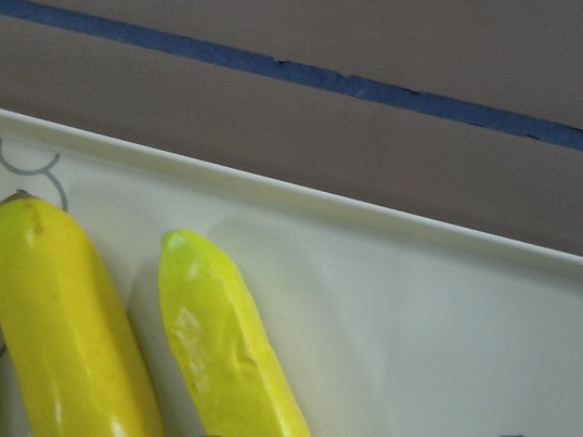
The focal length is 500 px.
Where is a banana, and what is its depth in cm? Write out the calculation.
Location: (241, 394)
Edges: (176, 360), (262, 323)
Size in pixels = √((262 - 176)² + (360 - 323)²) = 94 px
Actual size ≈ 3.3 cm
Distance from the camera = focal length · actual size / size in pixels = 500 · 3.3 / 94 = 17.6 cm
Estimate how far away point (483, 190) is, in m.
0.220
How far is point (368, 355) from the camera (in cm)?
20.6
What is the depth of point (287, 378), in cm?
20.6
